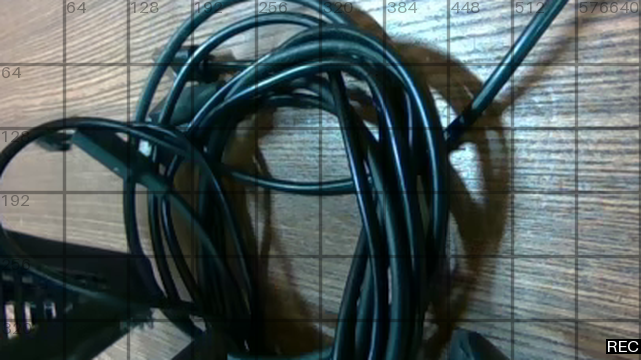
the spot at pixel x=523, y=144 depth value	10.8 cm
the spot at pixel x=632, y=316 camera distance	9.3 cm
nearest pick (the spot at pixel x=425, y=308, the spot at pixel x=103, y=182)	The spot at pixel x=425, y=308
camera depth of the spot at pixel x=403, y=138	11.6 cm
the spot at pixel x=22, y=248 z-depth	15.6 cm
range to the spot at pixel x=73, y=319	15.9 cm
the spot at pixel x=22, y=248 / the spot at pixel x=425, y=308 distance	11.9 cm
